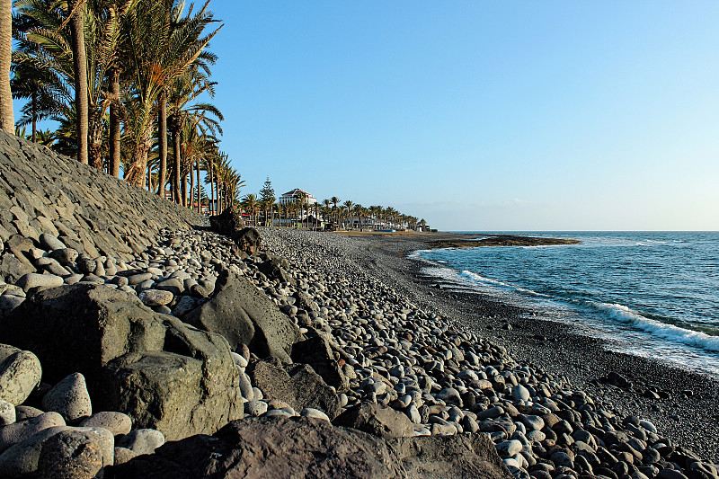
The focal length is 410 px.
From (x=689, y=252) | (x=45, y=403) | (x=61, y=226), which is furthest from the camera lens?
(x=689, y=252)

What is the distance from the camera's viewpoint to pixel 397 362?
6961mm

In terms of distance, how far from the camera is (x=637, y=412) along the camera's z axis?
736 cm

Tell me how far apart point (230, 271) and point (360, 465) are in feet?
13.9

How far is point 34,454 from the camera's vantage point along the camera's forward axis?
220cm

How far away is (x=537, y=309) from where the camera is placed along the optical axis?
16.6 m

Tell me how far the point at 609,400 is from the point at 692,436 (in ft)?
4.53

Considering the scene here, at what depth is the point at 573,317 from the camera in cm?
1520

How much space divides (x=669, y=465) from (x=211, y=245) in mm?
13215

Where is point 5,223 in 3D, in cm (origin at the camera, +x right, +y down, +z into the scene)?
(-515, -24, 591)

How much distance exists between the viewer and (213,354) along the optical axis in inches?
140

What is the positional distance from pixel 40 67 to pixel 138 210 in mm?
14011

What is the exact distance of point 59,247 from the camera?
6258mm

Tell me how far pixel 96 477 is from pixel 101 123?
77.6 feet

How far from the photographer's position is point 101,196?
11.1 m

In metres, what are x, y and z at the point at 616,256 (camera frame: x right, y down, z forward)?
(31.00, 2.06, 48.91)

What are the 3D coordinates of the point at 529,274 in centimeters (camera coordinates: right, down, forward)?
(1222, 251, 2914)

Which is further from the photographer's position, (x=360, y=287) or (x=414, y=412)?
(x=360, y=287)

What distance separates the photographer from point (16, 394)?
2.83 m

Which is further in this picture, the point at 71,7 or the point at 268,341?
the point at 71,7

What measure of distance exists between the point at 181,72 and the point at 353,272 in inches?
586

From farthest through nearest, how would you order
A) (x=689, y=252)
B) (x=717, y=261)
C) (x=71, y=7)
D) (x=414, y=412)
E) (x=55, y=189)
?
(x=689, y=252) → (x=717, y=261) → (x=71, y=7) → (x=55, y=189) → (x=414, y=412)

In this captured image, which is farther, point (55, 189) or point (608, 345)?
point (608, 345)
